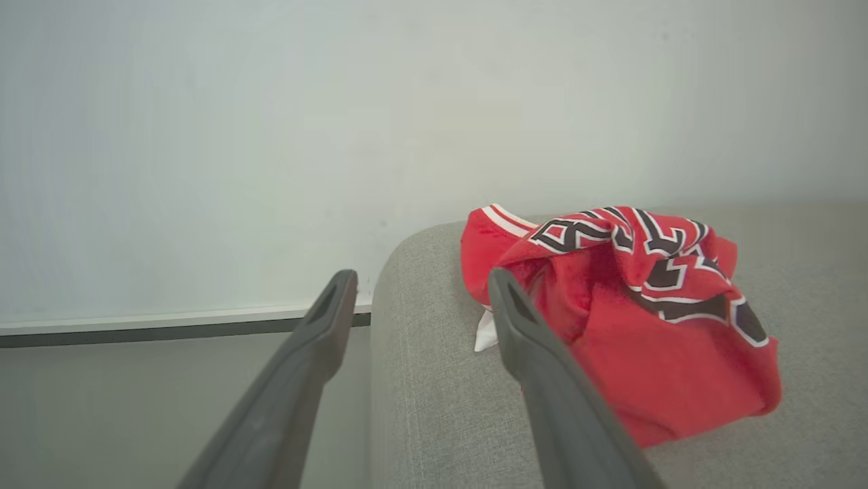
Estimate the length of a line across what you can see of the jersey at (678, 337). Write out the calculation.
True size: about 15.4 cm
Endpoints: (547, 221), (765, 414)
Size in the image = sqrt((765 - 547)^2 + (414 - 221)^2) = 291 px
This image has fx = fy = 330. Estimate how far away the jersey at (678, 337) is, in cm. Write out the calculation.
Distance from the camera = focal length * true size / size in the image = 330 * 15.4 / 291 = 17.5 cm
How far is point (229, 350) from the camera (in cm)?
65.6
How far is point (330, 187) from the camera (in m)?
0.515
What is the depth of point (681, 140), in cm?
52.3
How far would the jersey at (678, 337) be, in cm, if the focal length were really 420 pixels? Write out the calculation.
Distance from the camera = focal length * true size / size in the image = 420 * 15.4 / 291 = 22.2 cm
